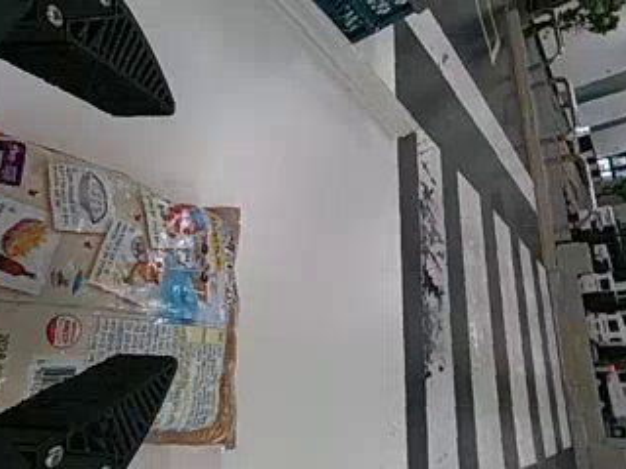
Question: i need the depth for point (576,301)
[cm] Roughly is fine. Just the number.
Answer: 664

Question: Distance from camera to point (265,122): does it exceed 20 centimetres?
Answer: yes

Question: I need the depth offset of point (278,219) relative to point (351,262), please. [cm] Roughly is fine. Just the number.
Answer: -8

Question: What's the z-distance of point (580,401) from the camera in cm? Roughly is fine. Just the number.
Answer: 556

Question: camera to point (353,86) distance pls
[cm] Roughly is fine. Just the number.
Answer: 58

